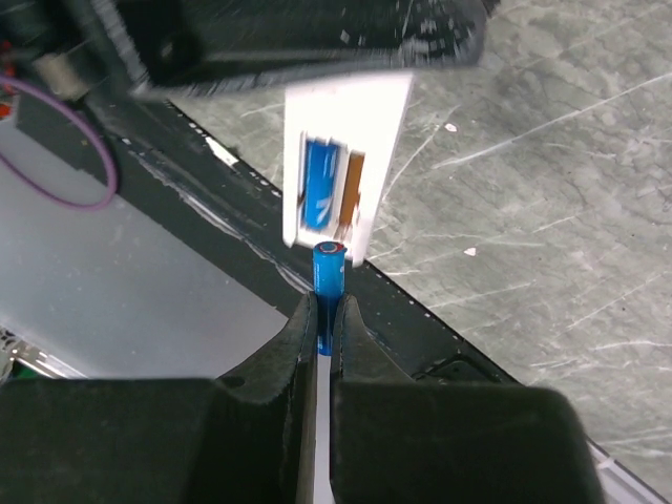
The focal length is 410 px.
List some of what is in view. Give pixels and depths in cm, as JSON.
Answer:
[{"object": "blue battery", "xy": [329, 271], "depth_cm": 13.0}]

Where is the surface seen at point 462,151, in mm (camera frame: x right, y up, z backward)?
(86, 71, -298)

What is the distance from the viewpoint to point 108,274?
47.1cm

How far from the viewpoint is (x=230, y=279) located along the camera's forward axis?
1.401 ft

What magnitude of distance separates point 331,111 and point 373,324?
0.322 metres

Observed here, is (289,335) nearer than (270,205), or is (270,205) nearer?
(289,335)

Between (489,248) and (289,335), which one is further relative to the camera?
(489,248)

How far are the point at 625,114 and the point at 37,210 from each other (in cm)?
53.9

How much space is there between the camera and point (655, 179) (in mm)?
277

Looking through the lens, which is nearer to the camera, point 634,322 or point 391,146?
point 391,146

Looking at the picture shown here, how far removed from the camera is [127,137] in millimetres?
355

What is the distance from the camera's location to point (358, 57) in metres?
0.095

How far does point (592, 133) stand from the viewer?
0.886 feet

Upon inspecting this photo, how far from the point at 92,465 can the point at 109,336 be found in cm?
60.3

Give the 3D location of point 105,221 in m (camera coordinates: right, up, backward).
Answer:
(-0.245, 0.029, -0.421)

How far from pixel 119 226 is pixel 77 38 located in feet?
1.221

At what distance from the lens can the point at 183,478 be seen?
2.9 cm

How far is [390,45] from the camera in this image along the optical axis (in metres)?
0.092
